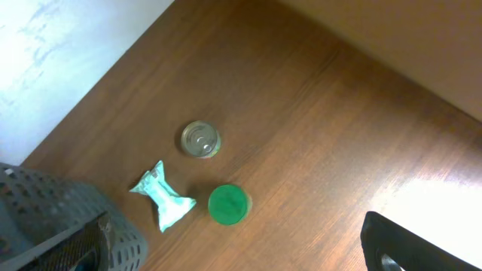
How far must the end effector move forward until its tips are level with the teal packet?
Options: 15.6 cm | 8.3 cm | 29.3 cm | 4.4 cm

29.3 cm

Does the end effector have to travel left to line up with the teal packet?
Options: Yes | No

Yes

